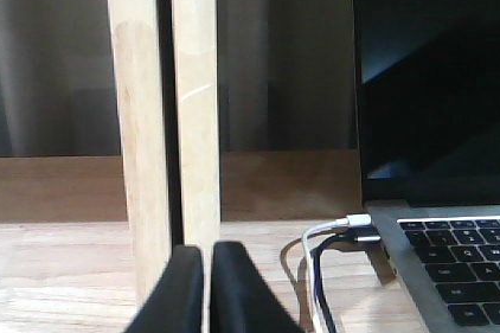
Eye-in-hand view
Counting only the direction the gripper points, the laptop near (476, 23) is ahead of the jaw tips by 0.365 m.
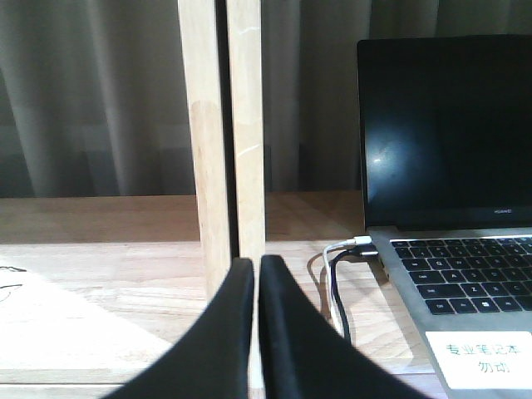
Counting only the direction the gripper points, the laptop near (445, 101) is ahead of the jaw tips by 0.365 m.
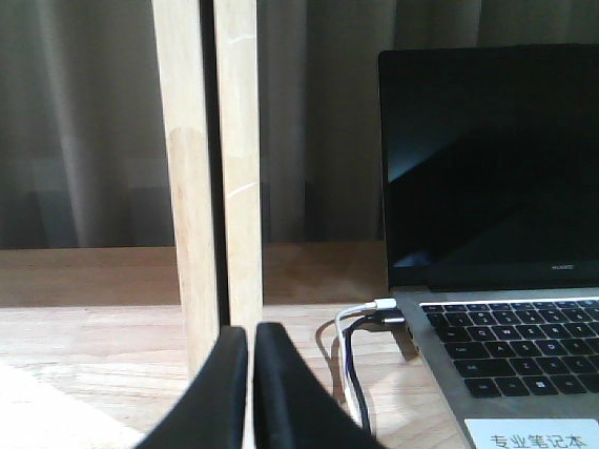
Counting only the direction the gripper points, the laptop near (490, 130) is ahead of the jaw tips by 0.364 m.
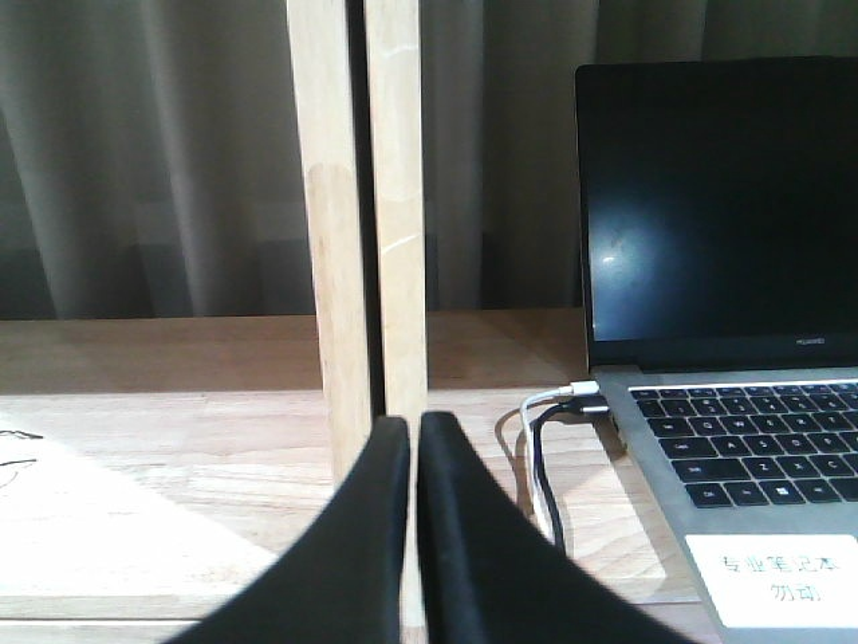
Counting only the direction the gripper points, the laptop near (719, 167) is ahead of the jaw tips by 0.366 m.
